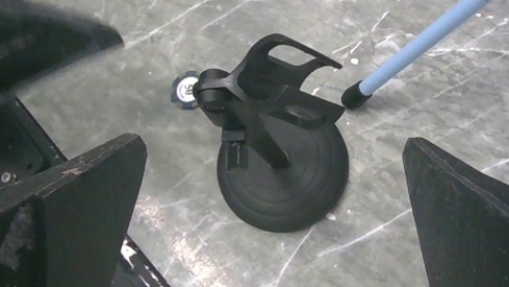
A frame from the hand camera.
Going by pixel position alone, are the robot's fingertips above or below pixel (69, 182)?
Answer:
In the picture, the robot's fingertips are above pixel (69, 182).
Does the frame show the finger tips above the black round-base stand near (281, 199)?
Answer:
Yes.
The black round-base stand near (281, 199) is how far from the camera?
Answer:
The black round-base stand near (281, 199) has a depth from the camera of 375 millimetres.
